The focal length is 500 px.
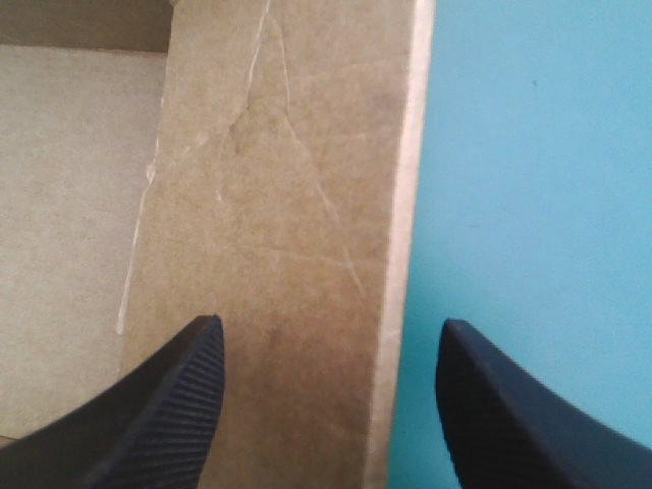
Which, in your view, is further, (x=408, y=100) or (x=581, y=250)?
(x=581, y=250)

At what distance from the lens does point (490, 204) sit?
0.207m

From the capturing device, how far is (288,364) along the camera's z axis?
0.376 feet

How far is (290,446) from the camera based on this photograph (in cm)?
11.1

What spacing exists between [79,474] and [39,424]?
0.632 ft

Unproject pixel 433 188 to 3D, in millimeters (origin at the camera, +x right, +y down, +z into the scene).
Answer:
(45, -13, 210)

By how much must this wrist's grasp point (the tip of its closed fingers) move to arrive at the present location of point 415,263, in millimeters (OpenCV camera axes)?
(36, -15, 84)

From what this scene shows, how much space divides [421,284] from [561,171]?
73 millimetres

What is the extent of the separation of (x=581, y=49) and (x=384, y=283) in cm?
17.0

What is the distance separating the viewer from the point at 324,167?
115 mm

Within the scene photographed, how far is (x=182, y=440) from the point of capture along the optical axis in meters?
0.093

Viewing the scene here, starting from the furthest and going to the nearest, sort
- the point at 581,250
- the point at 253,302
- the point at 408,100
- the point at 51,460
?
the point at 581,250, the point at 253,302, the point at 408,100, the point at 51,460

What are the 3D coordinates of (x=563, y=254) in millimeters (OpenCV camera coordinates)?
(95, 13, 201)

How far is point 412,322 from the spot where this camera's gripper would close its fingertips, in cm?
8.9

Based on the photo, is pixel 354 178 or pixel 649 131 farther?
pixel 649 131

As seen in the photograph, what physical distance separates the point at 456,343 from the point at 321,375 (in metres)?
0.029

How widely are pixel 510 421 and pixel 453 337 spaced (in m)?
0.029

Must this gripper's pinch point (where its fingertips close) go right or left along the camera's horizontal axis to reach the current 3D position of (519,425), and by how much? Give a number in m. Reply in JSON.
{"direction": "right", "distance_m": 0.028}

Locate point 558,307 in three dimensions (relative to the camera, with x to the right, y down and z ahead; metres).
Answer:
(0.091, 0.034, 0.199)

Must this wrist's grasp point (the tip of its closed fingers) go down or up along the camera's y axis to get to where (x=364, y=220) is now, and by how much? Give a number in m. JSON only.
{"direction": "up", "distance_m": 0.032}

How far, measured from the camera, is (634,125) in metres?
0.205

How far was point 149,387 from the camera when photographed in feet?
0.280

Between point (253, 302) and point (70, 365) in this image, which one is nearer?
point (253, 302)

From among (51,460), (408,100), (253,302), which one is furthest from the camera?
(253,302)

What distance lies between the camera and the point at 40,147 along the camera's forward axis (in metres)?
0.233

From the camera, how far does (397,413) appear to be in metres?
0.200

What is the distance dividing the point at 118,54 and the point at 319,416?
0.197 m
